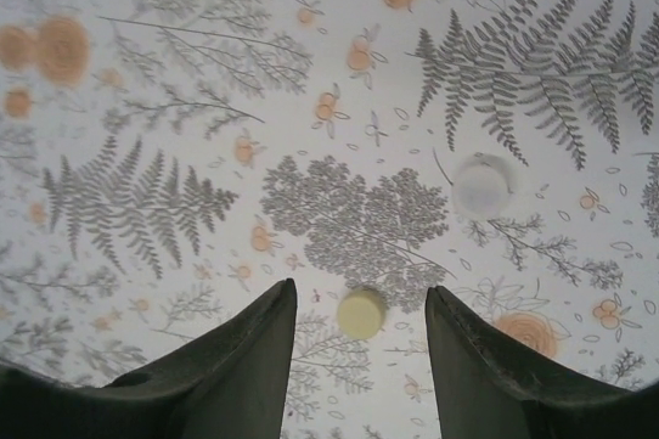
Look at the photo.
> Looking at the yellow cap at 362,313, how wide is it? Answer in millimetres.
Approximately 34 millimetres
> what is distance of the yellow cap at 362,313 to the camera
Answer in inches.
Approximately 11.8 inches
